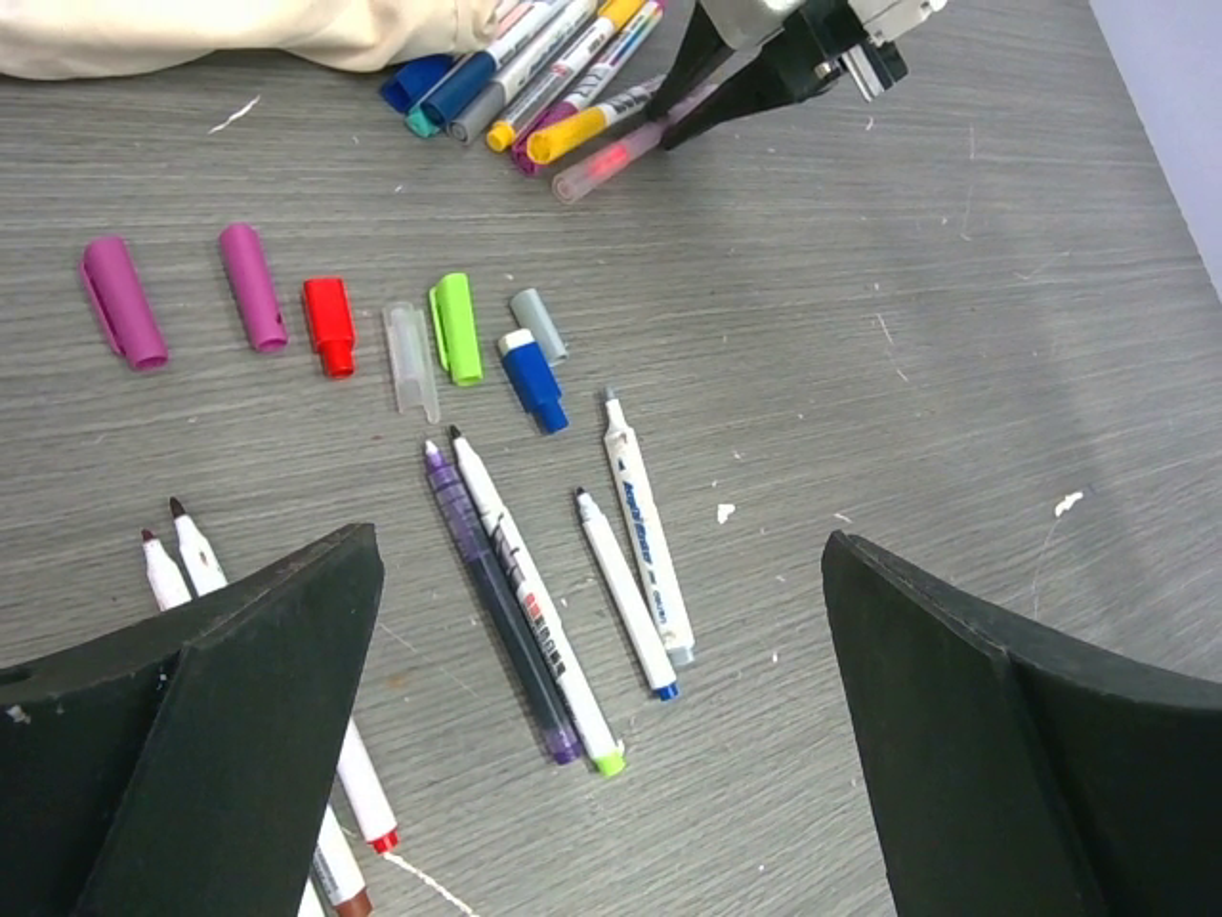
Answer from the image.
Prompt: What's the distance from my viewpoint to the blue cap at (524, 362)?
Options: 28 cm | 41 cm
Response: 28 cm

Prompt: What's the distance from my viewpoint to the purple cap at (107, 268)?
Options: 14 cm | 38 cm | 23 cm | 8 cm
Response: 23 cm

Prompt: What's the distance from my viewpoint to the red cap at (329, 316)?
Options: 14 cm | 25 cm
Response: 25 cm

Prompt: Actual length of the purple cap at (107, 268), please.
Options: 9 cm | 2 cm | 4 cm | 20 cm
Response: 4 cm

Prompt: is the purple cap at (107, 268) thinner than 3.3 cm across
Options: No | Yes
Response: Yes

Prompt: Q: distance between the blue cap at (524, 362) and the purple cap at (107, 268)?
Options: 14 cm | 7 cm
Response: 14 cm

